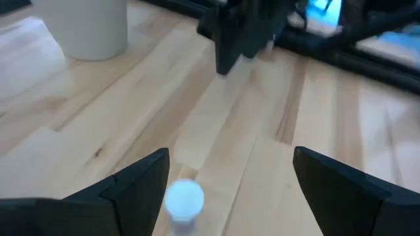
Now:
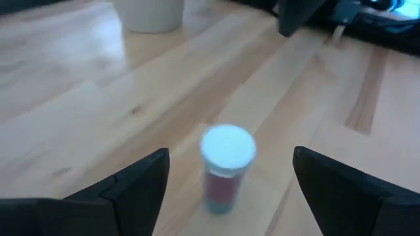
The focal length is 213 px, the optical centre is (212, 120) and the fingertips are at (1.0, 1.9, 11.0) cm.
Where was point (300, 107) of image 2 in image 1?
[240, 127]
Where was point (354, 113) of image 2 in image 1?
[280, 126]
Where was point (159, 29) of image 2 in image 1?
[107, 54]
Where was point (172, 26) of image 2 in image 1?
[119, 49]
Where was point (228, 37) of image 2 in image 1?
[175, 57]
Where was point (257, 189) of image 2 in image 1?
[210, 209]
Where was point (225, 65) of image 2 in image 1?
[175, 91]
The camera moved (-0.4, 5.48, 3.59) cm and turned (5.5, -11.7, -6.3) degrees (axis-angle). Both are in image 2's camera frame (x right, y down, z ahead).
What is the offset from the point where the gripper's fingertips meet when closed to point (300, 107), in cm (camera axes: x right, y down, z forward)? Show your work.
Same point in image 1: (240, 127)
Lens distortion: small
With the camera's turn undone = (240, 127) rotated by (-5.5, 11.7, 6.3) degrees = (284, 154)
Shift in y = 154 - 107 = 47 px
Pixels from centre = 154 - 120 = 34 px
Depth = (focal length * move down - pixels from centre * move ahead) / shift = (213 * 5.48 - 34 * 3.59) / 47 = (1167.24 - 122.06) / 47 = 1045.18 / 47 = 22.2 cm
Right of the camera = (x - centre x) * depth / focal length = (300 - 212) * 22.2 / 213 = 9.2 cm
Down from the camera = (y - centre y) * depth / focal length = (107 - 120) * 22.2 / 213 = -1.4 cm
From the fingertips = (right, down, depth) - fingertips = (9.2, -1.4, 22.2) - (1.0, 1.9, 11.0) = (8.2, -3.3, 11.2) cm
Is that point where the fingertips would close? no
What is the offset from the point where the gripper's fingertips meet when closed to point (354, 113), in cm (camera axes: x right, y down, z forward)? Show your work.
Same point in image 1: (280, 126)
Lens distortion: small
With the camera's turn undone = (280, 126) rotated by (-5.5, 11.7, 6.3) degrees = (331, 159)
Shift in y = 159 - 113 = 46 px
Pixels from centre = 159 - 120 = 39 px
Depth = (focal length * move down - pixels from centre * move ahead) / shift = (213 * 5.48 - 39 * 3.59) / 46 = (1167.24 - 140.01) / 46 = 1027.23 / 46 = 22.3 cm
Right of the camera ≈ 15.0 cm
Down from the camera ≈ -0.7 cm
From the fingertips = (right, down, depth) - fingertips = (15.0, -0.7, 22.3) - (1.0, 1.9, 11.0) = (14.0, -2.6, 11.3) cm
Is that point where the fingertips would close? no
